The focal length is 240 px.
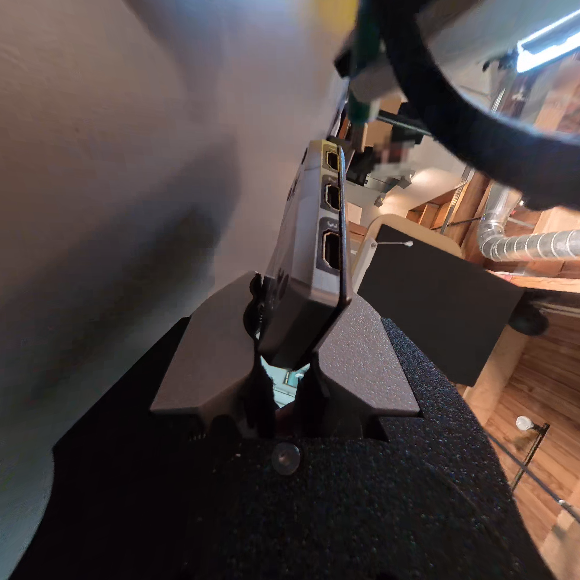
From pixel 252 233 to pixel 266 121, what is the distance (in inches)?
2.85

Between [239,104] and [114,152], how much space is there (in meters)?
0.06

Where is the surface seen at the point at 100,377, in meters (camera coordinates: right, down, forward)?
(-0.054, 0.025, 0.069)

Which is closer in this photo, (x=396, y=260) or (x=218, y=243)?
(x=218, y=243)

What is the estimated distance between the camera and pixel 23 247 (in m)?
0.04

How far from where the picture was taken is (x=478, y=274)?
1.844 feet

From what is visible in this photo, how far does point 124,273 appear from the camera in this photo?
6.4 cm

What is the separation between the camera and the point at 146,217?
65 mm

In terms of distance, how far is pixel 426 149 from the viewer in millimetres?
4385

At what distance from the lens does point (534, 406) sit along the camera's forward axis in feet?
8.16

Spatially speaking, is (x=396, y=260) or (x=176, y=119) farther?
(x=396, y=260)

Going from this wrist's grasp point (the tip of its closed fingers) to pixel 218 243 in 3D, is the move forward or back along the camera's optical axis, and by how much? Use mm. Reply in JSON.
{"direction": "back", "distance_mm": 23}

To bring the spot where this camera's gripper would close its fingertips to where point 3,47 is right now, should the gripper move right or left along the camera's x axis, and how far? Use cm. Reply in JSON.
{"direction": "left", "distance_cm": 3.3}

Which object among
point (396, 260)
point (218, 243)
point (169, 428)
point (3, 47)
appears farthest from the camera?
point (396, 260)

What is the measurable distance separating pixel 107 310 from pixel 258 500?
56 mm

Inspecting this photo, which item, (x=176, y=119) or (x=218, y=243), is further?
(x=218, y=243)

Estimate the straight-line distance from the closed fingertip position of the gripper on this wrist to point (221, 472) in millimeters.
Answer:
107

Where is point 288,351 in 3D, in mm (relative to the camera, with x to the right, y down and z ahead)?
(0, 19, 76)

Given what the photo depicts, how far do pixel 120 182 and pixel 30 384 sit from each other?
46 millimetres

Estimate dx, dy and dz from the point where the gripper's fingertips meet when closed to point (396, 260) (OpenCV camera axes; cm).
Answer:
(22.4, -5.3, 36.5)

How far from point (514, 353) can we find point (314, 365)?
150.90 inches

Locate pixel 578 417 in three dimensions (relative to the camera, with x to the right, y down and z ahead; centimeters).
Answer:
(252.2, 112.0, 213.1)

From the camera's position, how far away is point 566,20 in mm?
492

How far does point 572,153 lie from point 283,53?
0.415ft

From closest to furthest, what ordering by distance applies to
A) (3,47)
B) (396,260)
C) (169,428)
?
1. (3,47)
2. (169,428)
3. (396,260)

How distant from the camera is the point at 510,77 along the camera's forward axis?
386.9cm

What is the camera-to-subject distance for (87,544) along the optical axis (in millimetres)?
39
